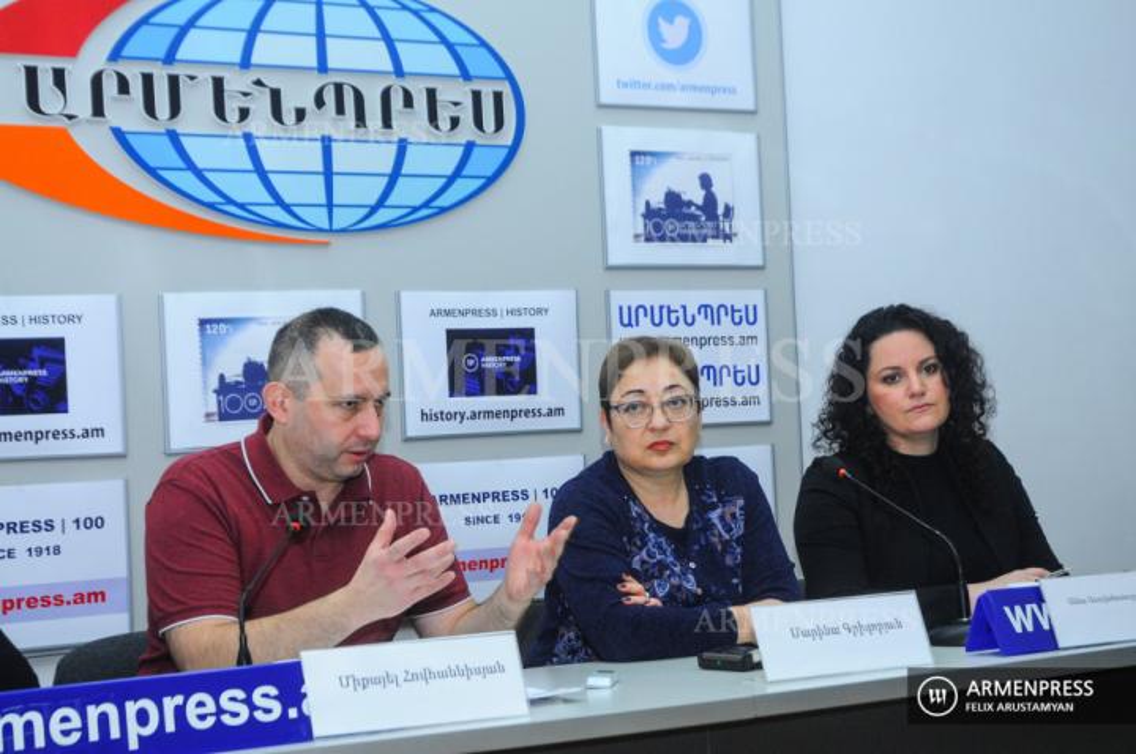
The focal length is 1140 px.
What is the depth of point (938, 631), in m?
2.205
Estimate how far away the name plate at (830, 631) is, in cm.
169.5
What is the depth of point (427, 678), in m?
1.432
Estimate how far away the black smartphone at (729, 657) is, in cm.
174.2
